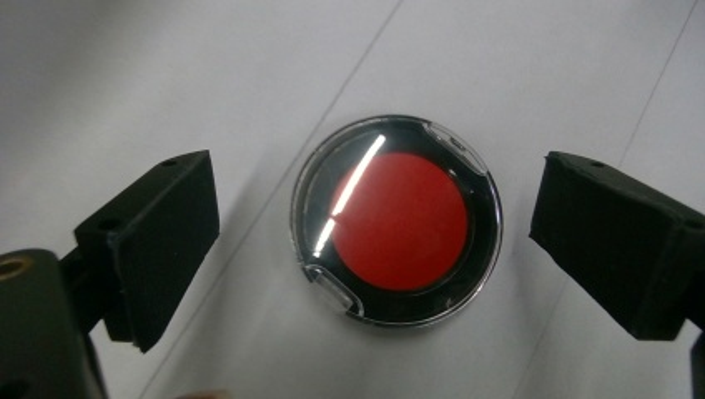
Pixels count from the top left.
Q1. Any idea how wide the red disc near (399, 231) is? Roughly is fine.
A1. 4 centimetres

